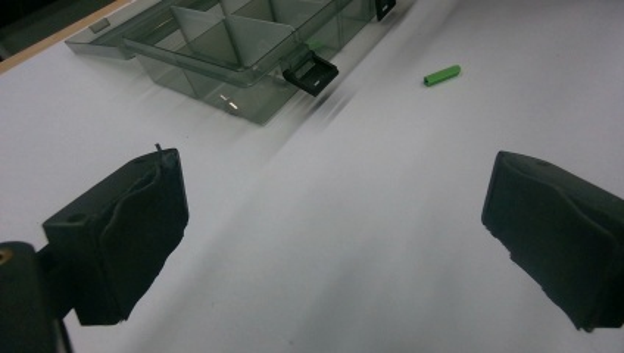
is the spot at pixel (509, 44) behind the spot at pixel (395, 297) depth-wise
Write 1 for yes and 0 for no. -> 1
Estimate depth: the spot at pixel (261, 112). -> around 0.203 m
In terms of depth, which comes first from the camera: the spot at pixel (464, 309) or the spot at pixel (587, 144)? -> the spot at pixel (464, 309)
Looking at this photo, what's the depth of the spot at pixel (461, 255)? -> around 0.137 m
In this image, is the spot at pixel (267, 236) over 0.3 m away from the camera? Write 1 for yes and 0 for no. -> 0
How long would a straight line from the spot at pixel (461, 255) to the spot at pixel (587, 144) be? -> around 0.094 m
